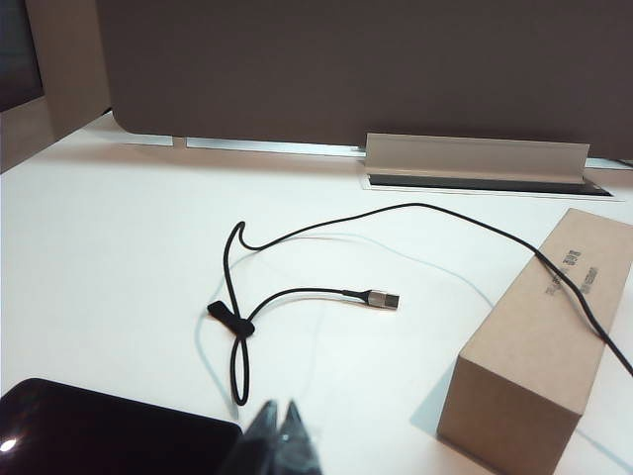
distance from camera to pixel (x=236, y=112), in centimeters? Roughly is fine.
76 centimeters.
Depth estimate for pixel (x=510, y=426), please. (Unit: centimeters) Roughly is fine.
25 centimeters.
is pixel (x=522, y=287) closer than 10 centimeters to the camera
No.
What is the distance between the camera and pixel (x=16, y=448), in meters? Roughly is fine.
0.25 meters.
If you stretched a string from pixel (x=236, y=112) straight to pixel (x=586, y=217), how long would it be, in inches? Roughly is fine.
22 inches.
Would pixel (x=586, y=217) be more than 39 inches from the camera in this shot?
No.
